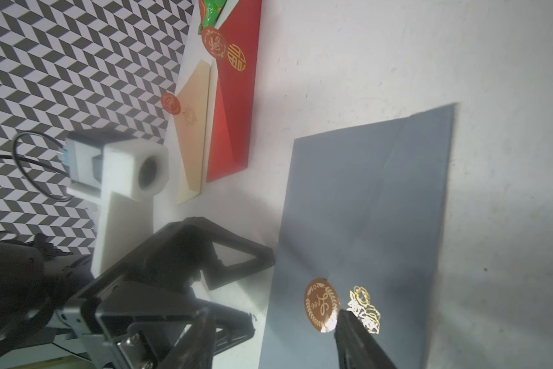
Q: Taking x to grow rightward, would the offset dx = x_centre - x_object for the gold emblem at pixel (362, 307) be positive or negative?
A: Negative.
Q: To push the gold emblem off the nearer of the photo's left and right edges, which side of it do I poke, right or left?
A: Left.
